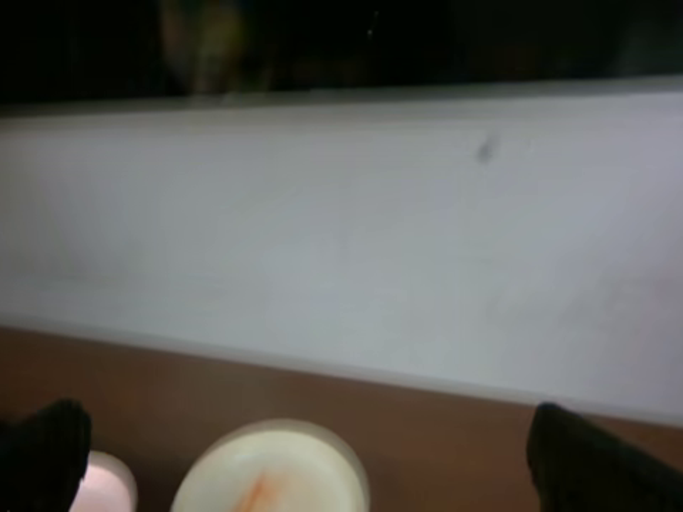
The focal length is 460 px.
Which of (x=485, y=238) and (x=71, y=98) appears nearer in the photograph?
(x=485, y=238)

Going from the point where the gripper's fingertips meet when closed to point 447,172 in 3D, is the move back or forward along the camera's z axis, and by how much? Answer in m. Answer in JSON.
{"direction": "forward", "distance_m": 0.475}

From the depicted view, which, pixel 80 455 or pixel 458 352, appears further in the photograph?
pixel 458 352

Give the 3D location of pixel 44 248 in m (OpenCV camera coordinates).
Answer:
(-0.523, -0.014, 0.771)

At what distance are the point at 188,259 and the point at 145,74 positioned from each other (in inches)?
10.86

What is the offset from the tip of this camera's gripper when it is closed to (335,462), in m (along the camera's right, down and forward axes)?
(0.000, 0.183, 0.391)

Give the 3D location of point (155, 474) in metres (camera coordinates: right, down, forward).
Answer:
(-0.211, 0.248, 0.506)

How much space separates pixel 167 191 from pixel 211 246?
106mm

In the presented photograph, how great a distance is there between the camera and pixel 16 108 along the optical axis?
705 mm

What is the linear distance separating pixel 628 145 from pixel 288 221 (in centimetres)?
40.8

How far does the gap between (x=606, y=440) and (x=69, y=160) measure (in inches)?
31.57

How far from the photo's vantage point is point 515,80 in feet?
1.737

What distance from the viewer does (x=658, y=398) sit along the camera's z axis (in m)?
0.602

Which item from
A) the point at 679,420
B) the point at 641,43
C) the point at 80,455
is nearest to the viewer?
the point at 80,455

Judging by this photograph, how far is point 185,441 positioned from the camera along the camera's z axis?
1.837ft

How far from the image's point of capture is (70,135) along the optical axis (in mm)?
682

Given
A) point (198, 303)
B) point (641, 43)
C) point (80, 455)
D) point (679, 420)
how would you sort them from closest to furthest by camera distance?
point (80, 455), point (641, 43), point (679, 420), point (198, 303)

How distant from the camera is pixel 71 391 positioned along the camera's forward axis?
652mm

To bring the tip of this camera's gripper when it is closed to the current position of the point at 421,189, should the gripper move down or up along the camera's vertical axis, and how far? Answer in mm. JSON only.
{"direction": "up", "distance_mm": 117}

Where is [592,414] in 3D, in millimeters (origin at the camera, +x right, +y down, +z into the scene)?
(321, 204, 615)

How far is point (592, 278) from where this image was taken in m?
0.571

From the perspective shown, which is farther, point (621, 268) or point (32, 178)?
point (32, 178)

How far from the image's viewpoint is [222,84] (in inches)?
24.09

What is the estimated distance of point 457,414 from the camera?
614 millimetres

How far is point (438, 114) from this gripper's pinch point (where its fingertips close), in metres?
0.512

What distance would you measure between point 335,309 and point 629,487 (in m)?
0.605

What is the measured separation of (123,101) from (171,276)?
274 mm
